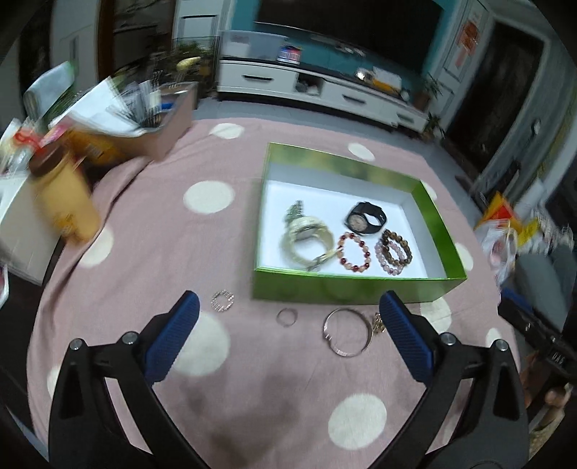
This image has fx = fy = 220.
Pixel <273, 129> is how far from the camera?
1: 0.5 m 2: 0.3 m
1: 0.5 m

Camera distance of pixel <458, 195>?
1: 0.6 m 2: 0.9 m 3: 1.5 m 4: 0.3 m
3: 1.5 m

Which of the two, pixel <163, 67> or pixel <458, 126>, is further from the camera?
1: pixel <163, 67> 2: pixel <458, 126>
2: pixel <458, 126>

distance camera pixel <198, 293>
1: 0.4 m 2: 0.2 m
2: 0.2 m

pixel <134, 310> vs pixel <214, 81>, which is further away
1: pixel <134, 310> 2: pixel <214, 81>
2: pixel <214, 81>

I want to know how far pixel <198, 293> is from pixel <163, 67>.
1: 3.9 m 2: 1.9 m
2: 1.9 m

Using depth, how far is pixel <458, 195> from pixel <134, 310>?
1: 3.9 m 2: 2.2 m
2: 2.2 m

